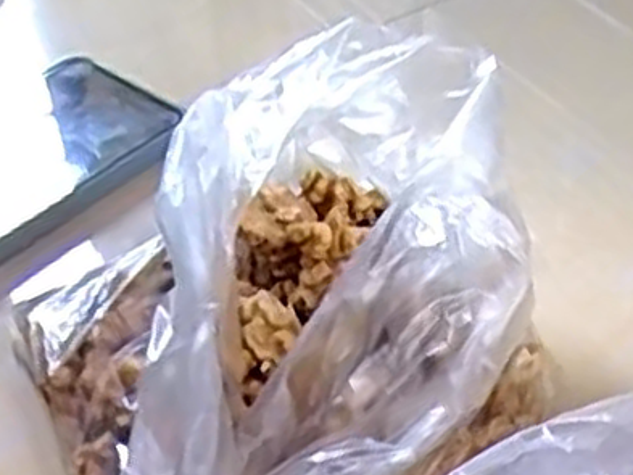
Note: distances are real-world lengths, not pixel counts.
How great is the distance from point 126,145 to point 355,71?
0.134m

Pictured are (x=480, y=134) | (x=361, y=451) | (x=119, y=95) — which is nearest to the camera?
(x=361, y=451)

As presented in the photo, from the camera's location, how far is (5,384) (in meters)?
0.387

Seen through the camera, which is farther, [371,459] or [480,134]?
[480,134]

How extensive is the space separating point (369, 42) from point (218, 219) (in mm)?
91

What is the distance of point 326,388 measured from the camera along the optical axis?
0.312 metres

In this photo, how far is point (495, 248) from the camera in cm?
32.9

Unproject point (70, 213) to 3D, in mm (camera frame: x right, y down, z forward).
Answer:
(-96, -9, 439)

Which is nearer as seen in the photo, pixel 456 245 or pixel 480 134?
pixel 456 245

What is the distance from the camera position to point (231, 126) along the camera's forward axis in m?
0.338

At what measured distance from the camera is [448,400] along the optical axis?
29.4cm

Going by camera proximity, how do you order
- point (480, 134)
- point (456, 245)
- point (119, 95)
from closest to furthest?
point (456, 245) → point (480, 134) → point (119, 95)

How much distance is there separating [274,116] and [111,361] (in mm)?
93

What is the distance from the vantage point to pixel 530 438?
226 mm

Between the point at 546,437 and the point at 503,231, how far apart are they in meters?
0.119

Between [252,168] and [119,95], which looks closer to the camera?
[252,168]

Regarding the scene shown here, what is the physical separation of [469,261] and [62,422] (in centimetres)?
13.8

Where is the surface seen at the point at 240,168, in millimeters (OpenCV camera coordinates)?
(-23, -21, 337)

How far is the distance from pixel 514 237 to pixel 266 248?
92 millimetres

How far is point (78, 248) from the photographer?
436mm

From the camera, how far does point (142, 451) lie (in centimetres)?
29.3

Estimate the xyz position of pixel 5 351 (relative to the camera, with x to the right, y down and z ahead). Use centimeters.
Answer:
(-10.9, 4.1, 39.3)

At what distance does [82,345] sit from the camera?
13.88 inches
